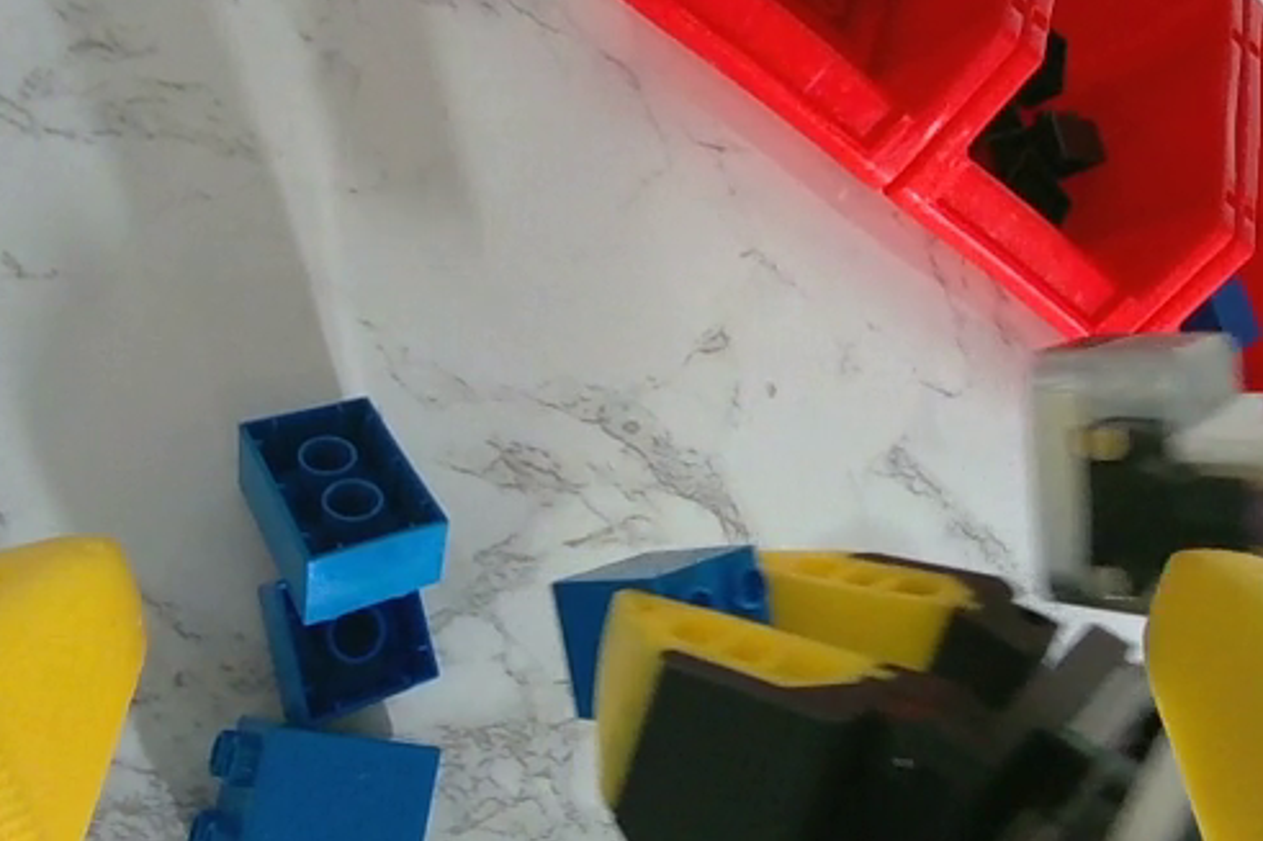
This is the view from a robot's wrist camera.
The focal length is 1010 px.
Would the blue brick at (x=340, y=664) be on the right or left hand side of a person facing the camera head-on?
right
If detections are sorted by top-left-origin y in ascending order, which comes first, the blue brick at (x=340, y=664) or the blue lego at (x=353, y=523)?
the blue lego
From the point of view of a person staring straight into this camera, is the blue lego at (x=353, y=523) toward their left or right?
right
